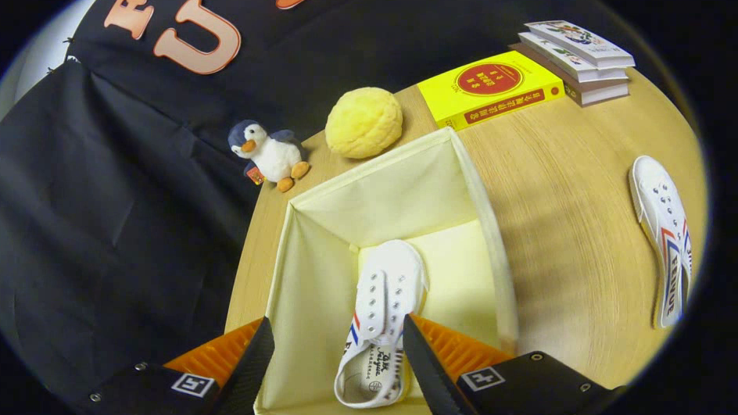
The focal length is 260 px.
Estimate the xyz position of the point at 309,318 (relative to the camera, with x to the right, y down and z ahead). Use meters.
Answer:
(-0.059, 0.134, 0.240)

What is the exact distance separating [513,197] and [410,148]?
7.35 inches

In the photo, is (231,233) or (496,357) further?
(231,233)

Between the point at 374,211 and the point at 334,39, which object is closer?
the point at 374,211

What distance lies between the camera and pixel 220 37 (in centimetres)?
52.6

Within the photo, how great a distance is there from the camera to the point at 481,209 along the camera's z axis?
0.496 ft

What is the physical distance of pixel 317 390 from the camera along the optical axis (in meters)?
0.206

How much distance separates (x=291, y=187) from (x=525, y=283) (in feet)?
1.946

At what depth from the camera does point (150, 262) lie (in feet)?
2.070

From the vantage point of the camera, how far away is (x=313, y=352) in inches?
8.90

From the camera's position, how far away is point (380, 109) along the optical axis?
43.6 cm

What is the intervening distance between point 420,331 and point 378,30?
2.468ft

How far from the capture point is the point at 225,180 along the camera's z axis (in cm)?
101.1

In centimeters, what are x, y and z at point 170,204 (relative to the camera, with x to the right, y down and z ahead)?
(-76.7, -2.3, 78.7)

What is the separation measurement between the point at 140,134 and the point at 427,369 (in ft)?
3.981

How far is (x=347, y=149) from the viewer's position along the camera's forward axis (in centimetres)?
47.9

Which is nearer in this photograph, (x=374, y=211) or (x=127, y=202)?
(x=374, y=211)
